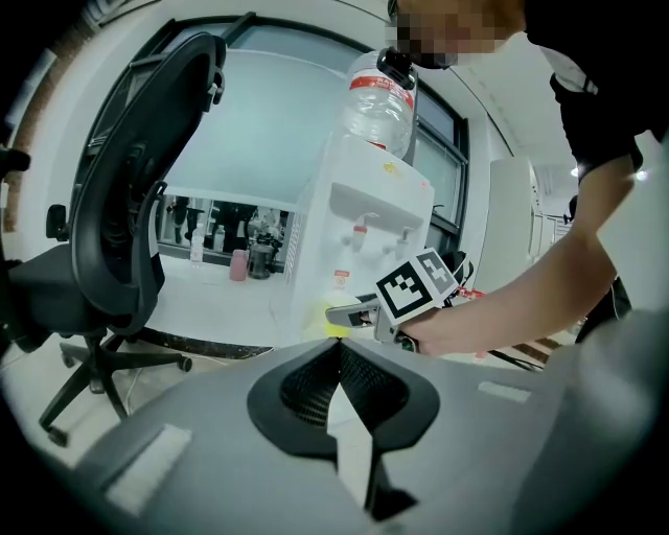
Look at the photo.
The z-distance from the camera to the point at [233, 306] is 0.464 meters.
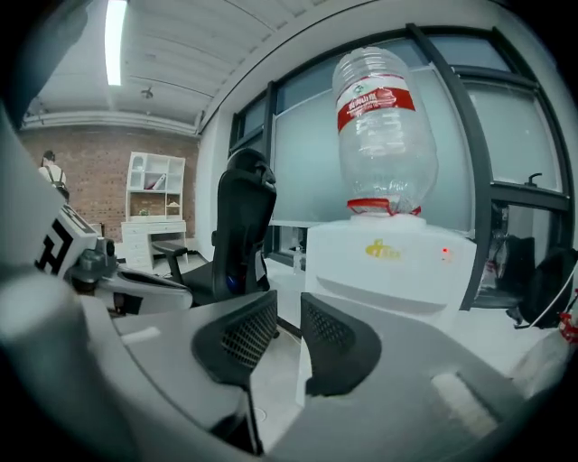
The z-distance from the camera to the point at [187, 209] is 2.239 meters.
